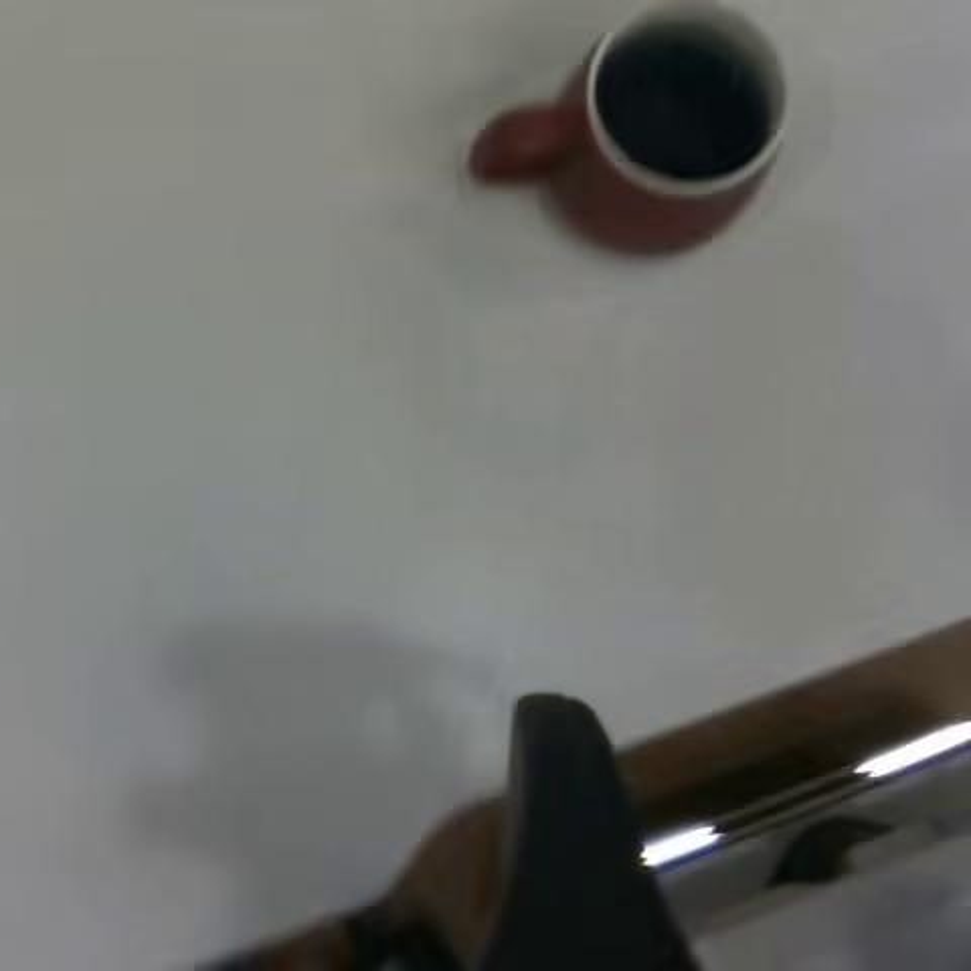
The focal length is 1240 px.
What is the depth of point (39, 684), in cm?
57.5
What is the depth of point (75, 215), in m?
0.59
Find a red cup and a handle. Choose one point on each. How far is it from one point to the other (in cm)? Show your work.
Red cup: at (632, 207), depth: about 52.5 cm
Handle: at (522, 146), depth: about 52.3 cm
Difference in the image plane: about 5.3 cm
Depth difference = 52.5 - 52.3 = 0.2 cm
Total distance = sqrt(difference in the image plane^2 + depth difference^2) = sqrt(5.3^2 + 0.2^2) = 5.3 cm
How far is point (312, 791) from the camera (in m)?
0.57
